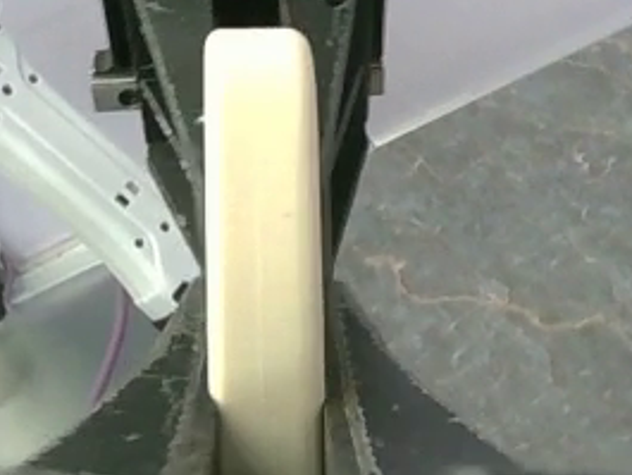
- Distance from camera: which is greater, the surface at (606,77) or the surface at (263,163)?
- The surface at (606,77)
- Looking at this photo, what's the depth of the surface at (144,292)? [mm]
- Approximately 558 millimeters
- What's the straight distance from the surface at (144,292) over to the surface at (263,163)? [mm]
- Approximately 467 millimeters
